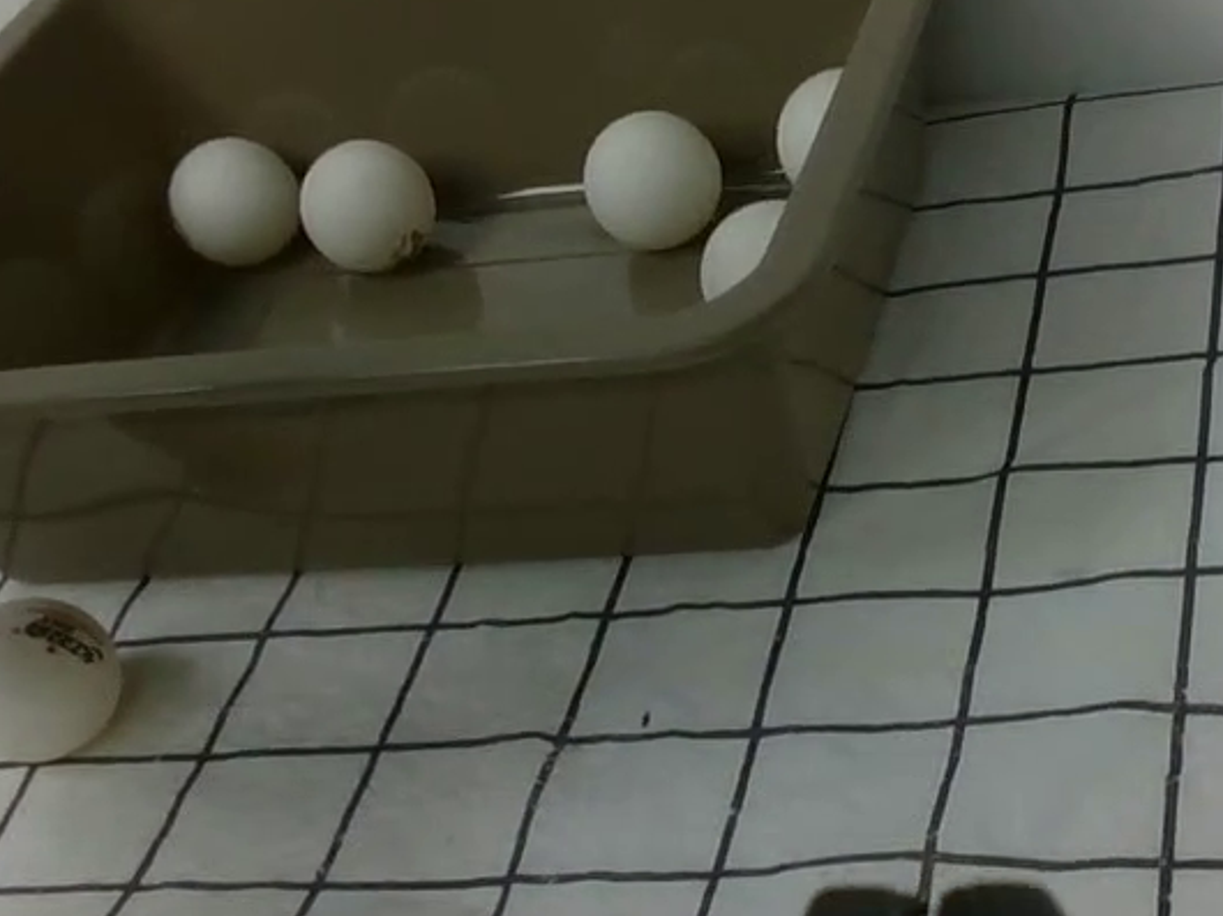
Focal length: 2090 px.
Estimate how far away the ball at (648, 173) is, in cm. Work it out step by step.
Actual span ≈ 3.9 cm
Edges: (620, 118), (682, 241)
Span in pixels = sqrt((682 - 620)^2 + (241 - 118)^2) = 138 px
Distance = focal length * actual span / span in pixels = 2090 * 3.9 / 138 = 59.1 cm
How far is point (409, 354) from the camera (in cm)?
45.2
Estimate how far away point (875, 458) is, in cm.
52.9
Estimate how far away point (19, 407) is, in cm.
48.1
